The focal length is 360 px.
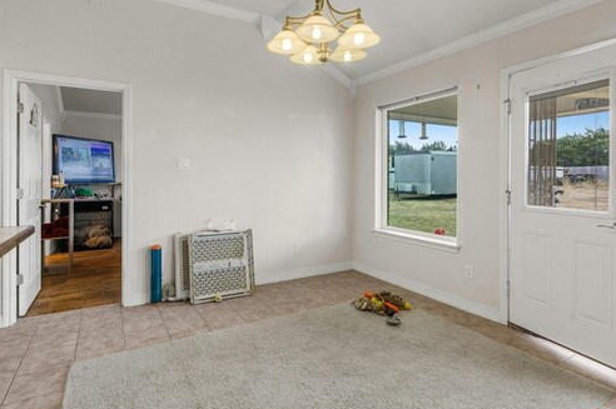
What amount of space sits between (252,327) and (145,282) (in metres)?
1.27

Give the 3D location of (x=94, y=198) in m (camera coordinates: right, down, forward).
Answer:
(-3.56, -0.11, 5.83)

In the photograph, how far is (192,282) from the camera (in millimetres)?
3580

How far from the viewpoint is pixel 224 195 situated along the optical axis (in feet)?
12.9

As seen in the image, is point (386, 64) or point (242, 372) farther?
point (386, 64)

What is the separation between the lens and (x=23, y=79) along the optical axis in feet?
9.52

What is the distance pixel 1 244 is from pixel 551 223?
11.3 feet

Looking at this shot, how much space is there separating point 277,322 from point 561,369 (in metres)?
2.04

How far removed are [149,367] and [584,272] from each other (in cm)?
307

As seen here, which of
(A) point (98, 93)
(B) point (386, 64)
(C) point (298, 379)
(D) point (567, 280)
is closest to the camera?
(C) point (298, 379)

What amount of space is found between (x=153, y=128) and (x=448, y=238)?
3236 millimetres

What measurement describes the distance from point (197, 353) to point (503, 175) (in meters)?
2.85

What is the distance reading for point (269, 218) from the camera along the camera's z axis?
13.9 ft

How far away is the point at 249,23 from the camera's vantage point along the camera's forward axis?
12.9 ft

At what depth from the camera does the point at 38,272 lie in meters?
3.74

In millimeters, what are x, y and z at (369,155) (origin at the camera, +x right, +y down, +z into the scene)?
(788, -638, 4615)

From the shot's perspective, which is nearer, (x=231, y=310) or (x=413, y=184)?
(x=231, y=310)

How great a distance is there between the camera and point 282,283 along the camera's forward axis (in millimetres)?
4284

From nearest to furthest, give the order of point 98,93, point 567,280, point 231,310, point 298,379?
1. point 298,379
2. point 567,280
3. point 231,310
4. point 98,93

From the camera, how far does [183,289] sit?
144 inches

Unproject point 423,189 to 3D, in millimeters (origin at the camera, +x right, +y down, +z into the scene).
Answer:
(1341, -185, 4230)

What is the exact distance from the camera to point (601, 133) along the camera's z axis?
8.36 feet

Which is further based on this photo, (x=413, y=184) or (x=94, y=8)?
(x=413, y=184)
